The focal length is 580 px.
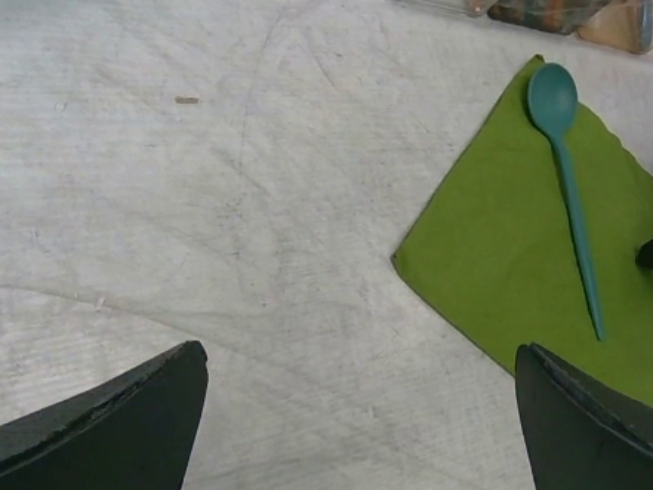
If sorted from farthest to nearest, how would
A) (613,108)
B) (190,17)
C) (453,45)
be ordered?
(613,108) → (453,45) → (190,17)

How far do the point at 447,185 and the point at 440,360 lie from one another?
0.10m

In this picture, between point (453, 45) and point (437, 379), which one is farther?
point (453, 45)

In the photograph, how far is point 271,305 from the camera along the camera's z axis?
0.880 ft

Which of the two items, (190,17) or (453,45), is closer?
(190,17)

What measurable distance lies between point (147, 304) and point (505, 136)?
0.762 ft

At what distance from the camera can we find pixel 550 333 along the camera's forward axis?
0.32m

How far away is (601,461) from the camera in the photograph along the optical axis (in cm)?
8.5

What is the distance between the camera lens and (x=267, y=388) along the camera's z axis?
255 mm

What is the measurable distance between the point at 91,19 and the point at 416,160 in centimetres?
17.2

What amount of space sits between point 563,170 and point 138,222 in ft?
0.84

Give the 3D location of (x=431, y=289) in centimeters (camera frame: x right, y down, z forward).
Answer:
(5.5, 2.3, 30.1)

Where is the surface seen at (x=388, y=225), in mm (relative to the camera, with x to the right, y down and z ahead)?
(33, -10, 305)

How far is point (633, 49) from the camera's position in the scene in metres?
0.43

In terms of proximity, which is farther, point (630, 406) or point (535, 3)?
point (535, 3)

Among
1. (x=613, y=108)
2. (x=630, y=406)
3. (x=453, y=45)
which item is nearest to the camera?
(x=630, y=406)

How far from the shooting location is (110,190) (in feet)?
0.85

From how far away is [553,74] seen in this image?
14.66 inches

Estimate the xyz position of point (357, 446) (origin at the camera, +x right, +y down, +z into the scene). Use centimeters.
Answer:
(1.4, 9.2, 26.0)

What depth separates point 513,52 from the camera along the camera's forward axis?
15.18 inches

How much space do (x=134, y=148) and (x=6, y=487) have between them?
8.41 inches

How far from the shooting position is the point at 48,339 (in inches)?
9.10

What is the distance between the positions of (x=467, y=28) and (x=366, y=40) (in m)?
0.08
